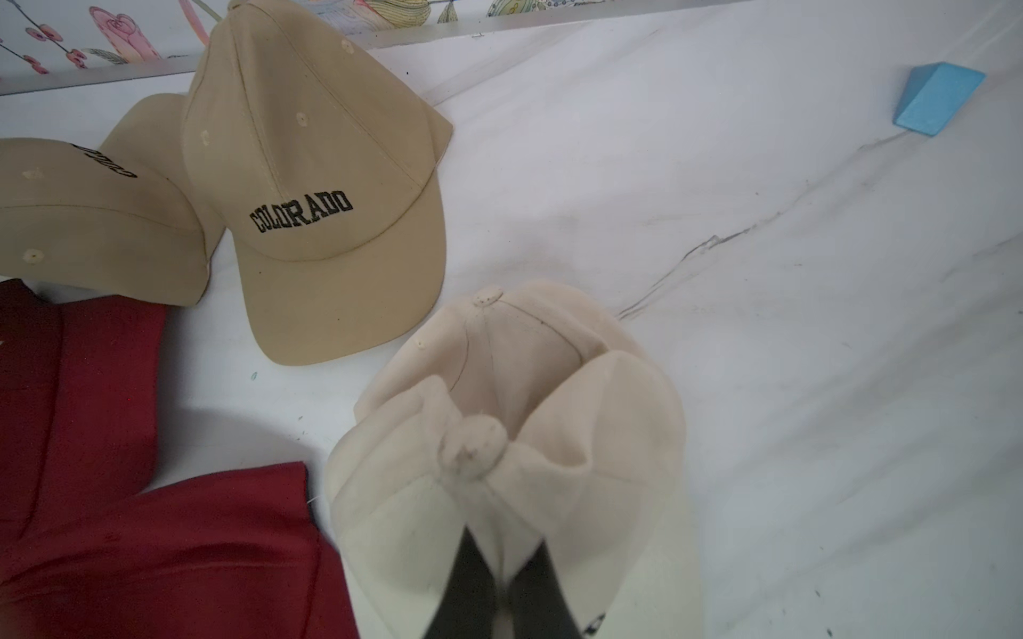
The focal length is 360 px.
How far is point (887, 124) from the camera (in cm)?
27.4
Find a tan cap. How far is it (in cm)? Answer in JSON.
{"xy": [314, 145], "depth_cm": 23.5}
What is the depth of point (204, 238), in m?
0.298
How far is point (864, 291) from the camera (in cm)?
24.5
